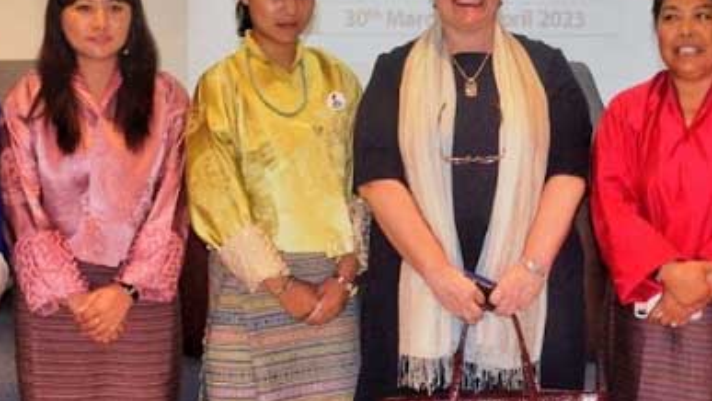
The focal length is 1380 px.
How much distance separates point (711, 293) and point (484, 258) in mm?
451

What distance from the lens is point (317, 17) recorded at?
5069 millimetres

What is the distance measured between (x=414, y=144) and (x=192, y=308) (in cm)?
100

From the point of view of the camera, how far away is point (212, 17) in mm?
5156

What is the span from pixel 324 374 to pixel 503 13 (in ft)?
8.13

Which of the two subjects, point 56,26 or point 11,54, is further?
point 11,54

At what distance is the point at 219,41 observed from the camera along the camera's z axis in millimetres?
5158

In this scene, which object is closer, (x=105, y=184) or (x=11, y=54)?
(x=105, y=184)

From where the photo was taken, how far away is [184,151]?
293 centimetres

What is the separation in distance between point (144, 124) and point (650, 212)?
105 centimetres

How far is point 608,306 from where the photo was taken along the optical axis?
298 cm

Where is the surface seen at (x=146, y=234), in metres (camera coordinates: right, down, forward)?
(-0.43, 0.07, 2.85)

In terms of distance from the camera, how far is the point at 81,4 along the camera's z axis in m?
2.85

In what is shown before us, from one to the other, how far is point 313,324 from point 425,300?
0.27 metres

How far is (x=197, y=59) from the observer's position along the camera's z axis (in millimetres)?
5175

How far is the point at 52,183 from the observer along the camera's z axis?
2843 millimetres

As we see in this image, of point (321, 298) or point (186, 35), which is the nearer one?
point (321, 298)

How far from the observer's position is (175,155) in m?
2.91

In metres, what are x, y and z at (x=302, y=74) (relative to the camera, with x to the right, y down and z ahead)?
(-0.11, -0.26, 2.93)

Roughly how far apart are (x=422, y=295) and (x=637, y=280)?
1.40 ft

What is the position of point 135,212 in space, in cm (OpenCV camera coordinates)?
(-45, 3, 286)
